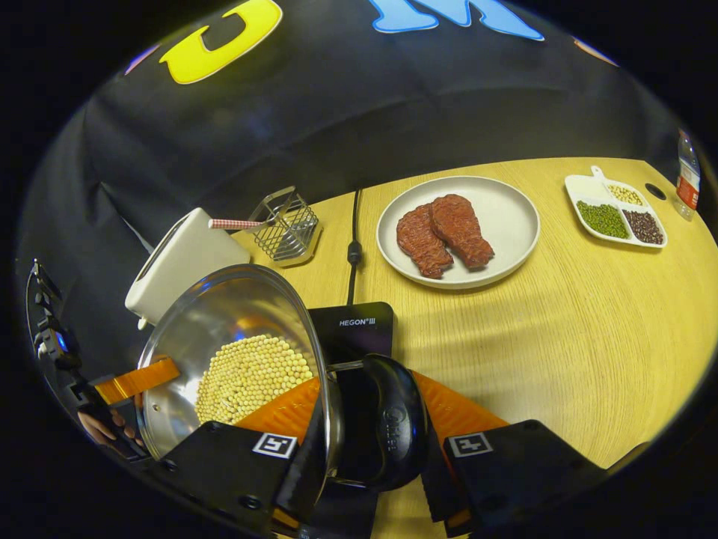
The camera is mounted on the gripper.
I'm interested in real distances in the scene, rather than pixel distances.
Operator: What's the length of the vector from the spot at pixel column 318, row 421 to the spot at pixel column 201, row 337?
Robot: 21.1 centimetres
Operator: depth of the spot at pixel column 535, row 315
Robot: 17.8 centimetres
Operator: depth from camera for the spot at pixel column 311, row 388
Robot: 11.2 centimetres
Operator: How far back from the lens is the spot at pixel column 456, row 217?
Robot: 26.9 centimetres
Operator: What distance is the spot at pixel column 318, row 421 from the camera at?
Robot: 8.1 centimetres
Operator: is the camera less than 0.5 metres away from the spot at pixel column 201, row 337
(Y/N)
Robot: Y
